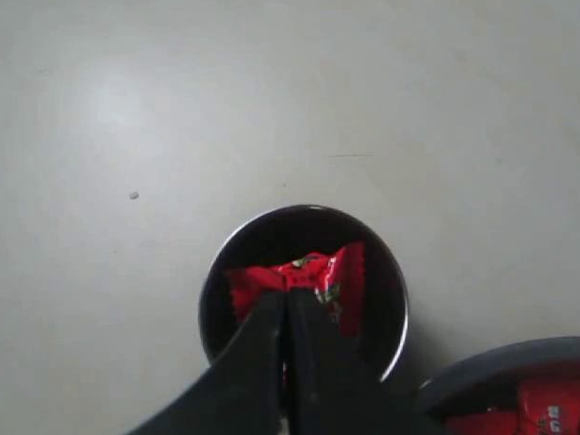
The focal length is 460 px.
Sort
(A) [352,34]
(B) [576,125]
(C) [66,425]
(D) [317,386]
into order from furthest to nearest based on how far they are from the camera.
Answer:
(A) [352,34] > (B) [576,125] > (C) [66,425] > (D) [317,386]

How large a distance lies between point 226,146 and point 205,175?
0.064 ft

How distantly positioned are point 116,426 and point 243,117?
0.163m

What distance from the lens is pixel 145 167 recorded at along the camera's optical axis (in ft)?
0.824

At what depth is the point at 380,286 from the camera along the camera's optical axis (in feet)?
0.513

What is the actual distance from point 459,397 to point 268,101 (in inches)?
6.73

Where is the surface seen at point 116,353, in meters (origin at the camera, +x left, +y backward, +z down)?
(0.082, -0.224, 0.064)

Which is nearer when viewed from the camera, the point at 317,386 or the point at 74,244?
the point at 317,386

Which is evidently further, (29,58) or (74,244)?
(29,58)

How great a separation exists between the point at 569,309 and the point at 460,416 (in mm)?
73

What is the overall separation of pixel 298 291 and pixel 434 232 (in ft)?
0.436

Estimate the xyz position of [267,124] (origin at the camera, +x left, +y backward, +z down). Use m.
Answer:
(0.012, -0.253, -0.051)

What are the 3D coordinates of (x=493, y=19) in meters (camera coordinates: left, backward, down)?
(-0.114, -0.259, -0.111)

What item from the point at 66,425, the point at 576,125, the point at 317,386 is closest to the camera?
the point at 317,386

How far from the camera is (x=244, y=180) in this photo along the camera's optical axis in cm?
24.4

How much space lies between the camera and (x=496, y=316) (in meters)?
0.215

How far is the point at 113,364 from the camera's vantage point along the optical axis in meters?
0.223

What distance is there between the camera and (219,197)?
243 millimetres

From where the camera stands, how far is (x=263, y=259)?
0.576 feet

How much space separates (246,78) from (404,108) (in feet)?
0.294

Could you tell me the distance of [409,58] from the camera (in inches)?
10.09

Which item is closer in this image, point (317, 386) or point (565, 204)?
point (317, 386)

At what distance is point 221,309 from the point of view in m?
0.158
